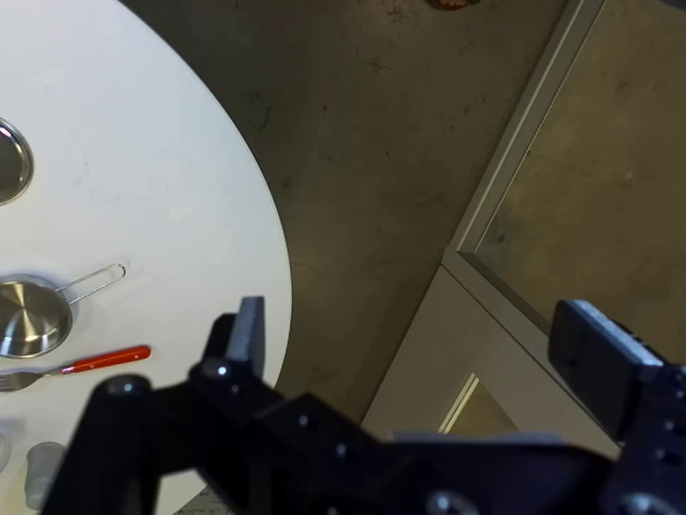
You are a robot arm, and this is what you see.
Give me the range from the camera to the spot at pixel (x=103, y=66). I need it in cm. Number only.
44.3
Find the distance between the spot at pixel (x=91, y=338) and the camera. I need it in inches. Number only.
21.8
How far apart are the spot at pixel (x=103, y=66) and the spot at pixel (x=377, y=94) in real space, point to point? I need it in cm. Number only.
86.0
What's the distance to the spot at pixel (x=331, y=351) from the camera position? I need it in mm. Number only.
1538
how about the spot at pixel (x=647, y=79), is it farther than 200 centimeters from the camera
no
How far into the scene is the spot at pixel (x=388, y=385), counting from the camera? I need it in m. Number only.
1.603
